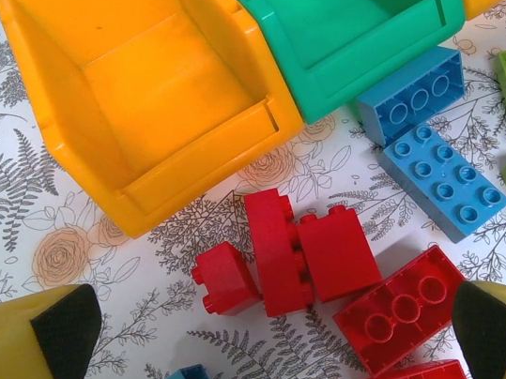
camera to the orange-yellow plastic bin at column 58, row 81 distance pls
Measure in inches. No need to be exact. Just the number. 9
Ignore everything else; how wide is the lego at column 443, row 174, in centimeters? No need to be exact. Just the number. 4
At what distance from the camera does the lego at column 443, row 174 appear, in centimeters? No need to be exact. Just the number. 20
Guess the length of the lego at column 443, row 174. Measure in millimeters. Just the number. 63
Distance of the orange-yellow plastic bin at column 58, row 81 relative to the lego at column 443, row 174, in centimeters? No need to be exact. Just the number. 23
